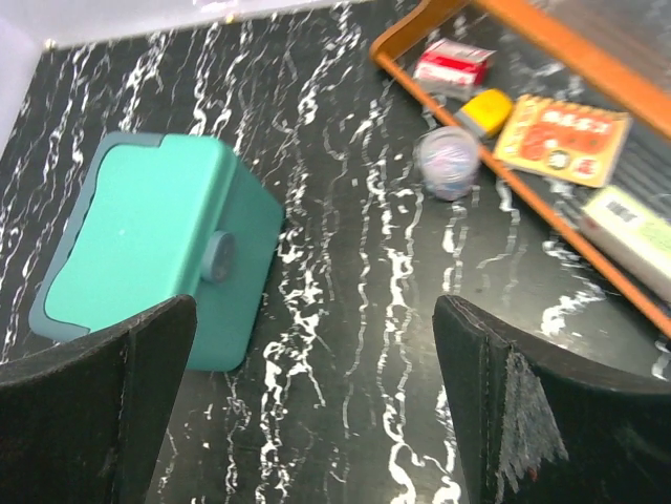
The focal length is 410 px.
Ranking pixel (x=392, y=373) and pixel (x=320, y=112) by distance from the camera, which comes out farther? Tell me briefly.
That would be pixel (x=320, y=112).
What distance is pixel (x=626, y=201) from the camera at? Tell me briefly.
Its depth is about 34.5 cm.
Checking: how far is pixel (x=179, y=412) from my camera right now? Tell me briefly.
Its depth is about 46.6 cm.
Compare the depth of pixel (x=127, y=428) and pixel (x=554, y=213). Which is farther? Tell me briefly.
Pixel (x=554, y=213) lies farther out.
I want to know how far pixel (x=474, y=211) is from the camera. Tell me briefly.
Roughly 44.1 cm.
